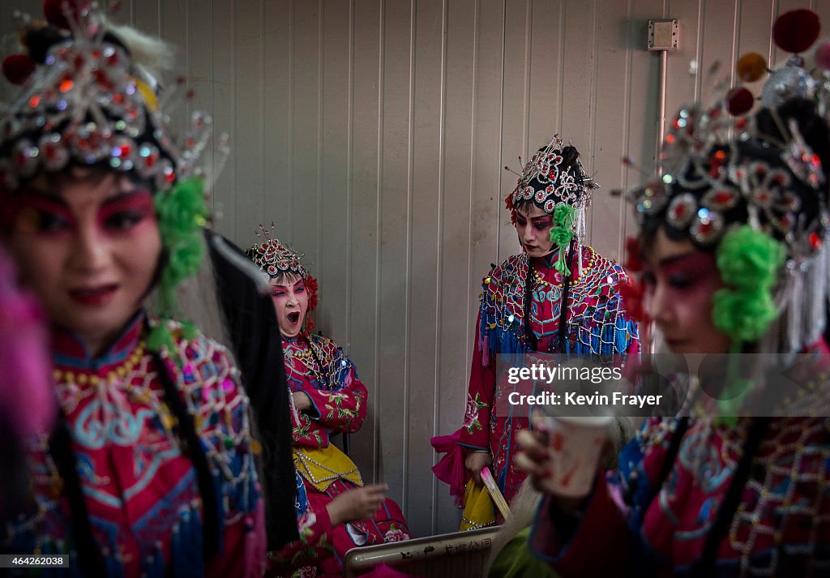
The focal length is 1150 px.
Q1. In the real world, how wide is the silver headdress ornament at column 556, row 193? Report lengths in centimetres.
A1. It measures about 22 centimeters.

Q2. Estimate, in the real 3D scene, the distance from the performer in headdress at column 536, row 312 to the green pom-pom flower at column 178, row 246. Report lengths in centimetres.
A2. About 146 centimeters apart.

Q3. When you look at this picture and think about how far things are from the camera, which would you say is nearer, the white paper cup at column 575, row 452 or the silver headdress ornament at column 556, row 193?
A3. Going with the white paper cup.

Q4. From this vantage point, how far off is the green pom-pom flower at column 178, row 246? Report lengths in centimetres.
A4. Close to 137 centimeters.

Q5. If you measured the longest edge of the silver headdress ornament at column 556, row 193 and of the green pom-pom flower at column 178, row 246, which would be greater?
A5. The silver headdress ornament, in real size.

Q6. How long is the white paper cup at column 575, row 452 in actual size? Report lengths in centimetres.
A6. Around 10 centimeters long.

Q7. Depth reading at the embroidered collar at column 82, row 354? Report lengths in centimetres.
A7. About 135 centimeters.

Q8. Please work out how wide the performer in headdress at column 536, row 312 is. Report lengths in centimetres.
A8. Looks like 38 centimeters.

